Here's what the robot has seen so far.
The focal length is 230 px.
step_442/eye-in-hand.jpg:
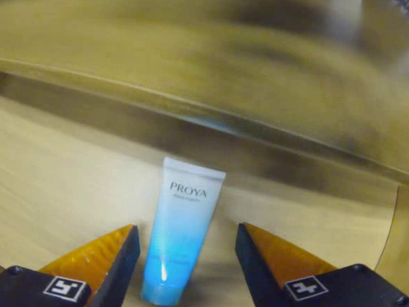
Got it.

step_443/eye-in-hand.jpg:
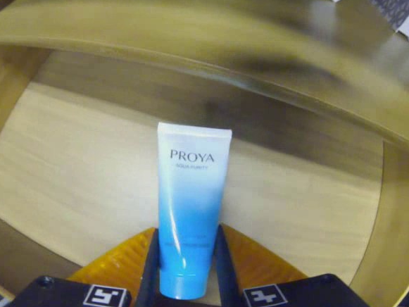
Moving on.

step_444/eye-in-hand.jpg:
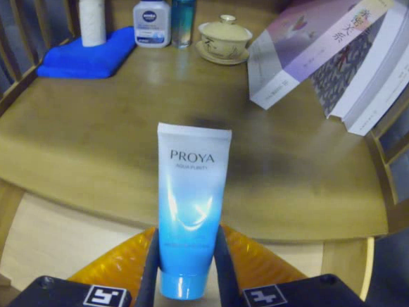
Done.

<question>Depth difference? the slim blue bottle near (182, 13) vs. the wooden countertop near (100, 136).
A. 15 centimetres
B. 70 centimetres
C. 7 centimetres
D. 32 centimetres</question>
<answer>C.</answer>
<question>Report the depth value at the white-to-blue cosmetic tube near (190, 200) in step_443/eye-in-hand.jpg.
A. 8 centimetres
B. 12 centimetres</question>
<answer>B.</answer>
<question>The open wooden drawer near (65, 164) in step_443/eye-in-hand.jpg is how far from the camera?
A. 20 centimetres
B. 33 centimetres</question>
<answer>A.</answer>
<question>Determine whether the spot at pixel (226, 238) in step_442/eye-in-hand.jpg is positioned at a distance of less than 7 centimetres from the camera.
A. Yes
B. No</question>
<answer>B.</answer>
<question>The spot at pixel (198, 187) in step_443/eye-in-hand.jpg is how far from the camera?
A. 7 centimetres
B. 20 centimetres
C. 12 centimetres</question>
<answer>C.</answer>
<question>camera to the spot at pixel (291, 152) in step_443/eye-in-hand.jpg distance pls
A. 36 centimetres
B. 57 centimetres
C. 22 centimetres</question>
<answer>C.</answer>
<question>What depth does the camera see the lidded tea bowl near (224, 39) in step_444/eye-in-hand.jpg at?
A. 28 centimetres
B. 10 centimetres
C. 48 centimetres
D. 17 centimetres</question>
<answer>A.</answer>
